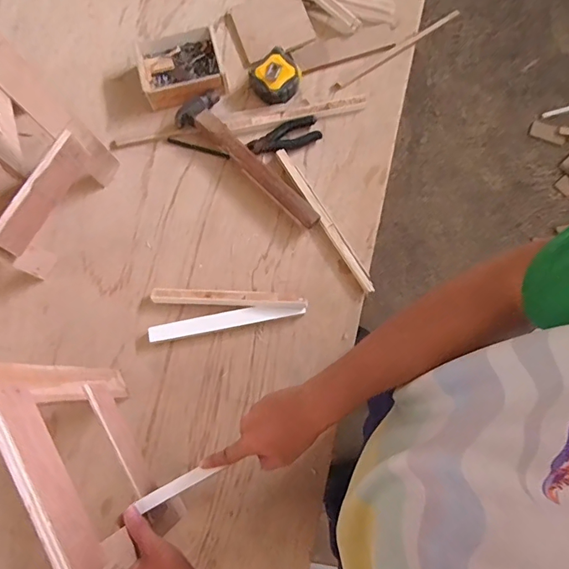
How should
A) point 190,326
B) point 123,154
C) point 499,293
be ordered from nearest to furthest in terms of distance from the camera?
point 499,293 < point 190,326 < point 123,154

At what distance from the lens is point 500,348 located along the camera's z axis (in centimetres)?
32.7

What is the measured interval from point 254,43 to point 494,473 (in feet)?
2.674

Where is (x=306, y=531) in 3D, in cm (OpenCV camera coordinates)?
(3.3, 37.3, 63.9)

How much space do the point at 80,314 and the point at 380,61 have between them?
26.90 inches

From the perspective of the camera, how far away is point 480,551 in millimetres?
250

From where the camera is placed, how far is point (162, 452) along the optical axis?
0.659m

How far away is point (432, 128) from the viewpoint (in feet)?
5.348

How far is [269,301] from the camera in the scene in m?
0.672

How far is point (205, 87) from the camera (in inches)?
31.01

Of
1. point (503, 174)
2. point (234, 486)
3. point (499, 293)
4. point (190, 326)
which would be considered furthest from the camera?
point (503, 174)

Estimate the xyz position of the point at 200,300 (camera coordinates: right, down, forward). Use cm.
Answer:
(-13.6, 2.8, 71.1)

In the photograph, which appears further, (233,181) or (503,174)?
(503,174)

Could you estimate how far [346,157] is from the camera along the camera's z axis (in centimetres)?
78.3

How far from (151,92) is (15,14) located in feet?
1.126

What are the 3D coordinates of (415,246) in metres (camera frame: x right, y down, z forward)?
(0.446, -0.127, 1.511)

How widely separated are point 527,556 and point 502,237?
1.460 metres

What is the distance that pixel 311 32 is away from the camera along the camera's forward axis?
818 millimetres

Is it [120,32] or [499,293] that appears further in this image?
[120,32]

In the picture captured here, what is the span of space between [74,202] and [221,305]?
31.6 cm

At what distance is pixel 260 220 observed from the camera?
757mm

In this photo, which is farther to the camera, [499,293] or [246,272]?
[246,272]

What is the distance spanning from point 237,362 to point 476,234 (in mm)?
1143
